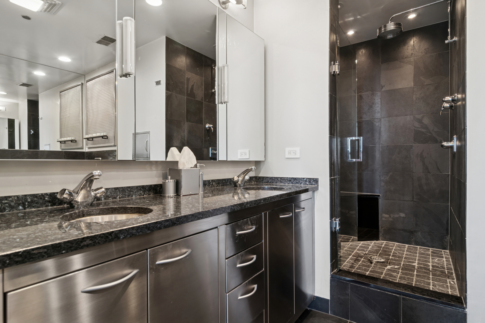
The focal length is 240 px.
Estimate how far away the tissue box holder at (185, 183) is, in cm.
137.1
